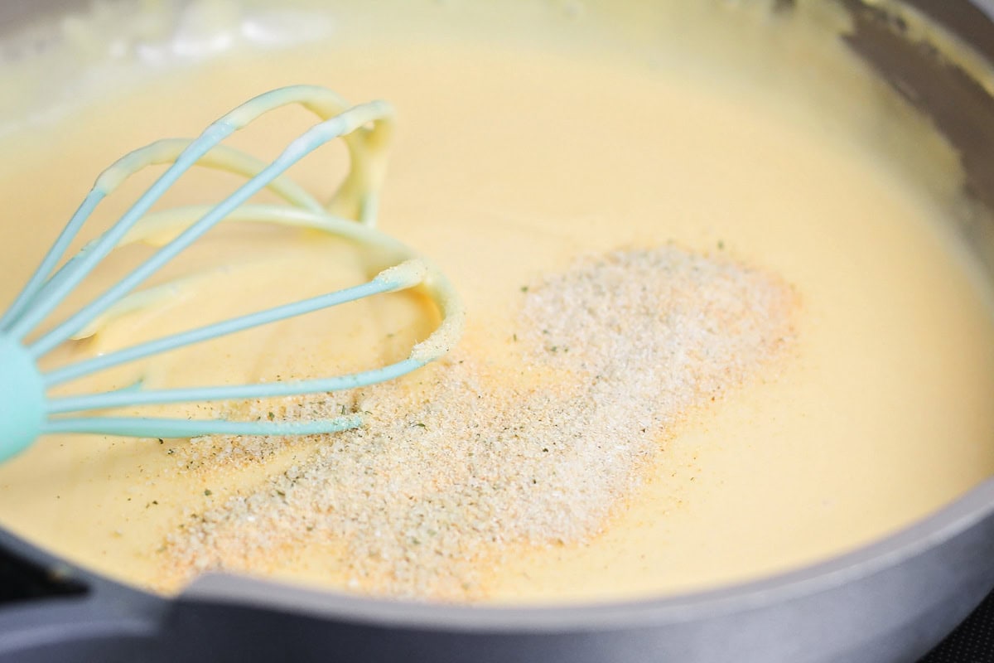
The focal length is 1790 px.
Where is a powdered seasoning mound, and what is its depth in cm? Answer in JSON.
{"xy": [500, 429], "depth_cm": 38.2}
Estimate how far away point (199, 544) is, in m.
0.356
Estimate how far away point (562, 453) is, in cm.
37.3
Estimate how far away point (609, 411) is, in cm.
38.5
